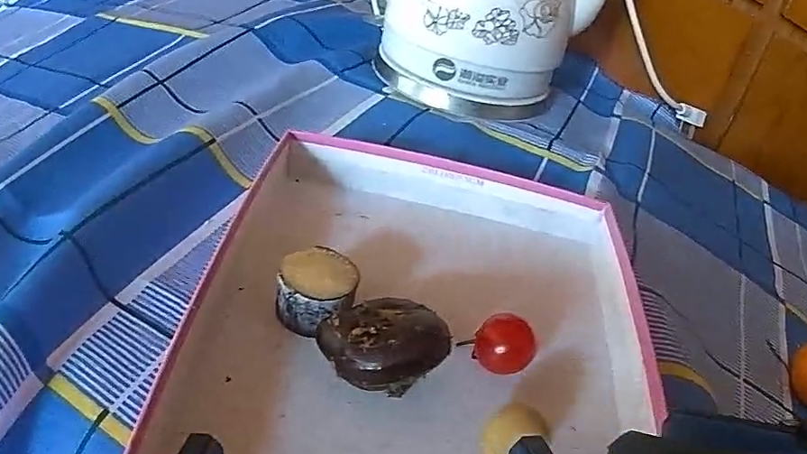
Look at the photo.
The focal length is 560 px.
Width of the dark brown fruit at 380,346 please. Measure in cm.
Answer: 4.3 centimeters
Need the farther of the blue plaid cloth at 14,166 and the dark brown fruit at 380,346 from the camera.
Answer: The blue plaid cloth
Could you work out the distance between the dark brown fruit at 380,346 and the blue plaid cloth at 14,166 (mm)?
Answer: 240 millimeters
